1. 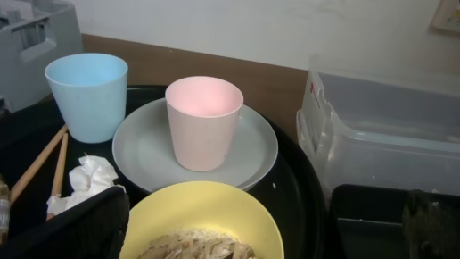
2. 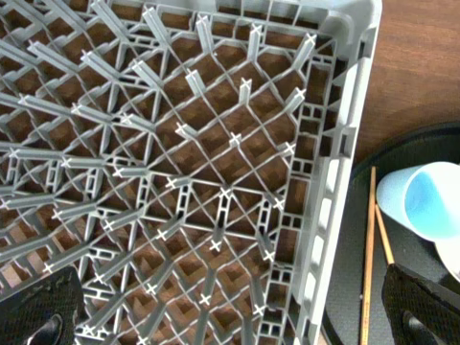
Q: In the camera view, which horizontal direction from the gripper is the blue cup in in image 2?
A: right
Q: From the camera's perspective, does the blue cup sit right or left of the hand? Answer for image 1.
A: left
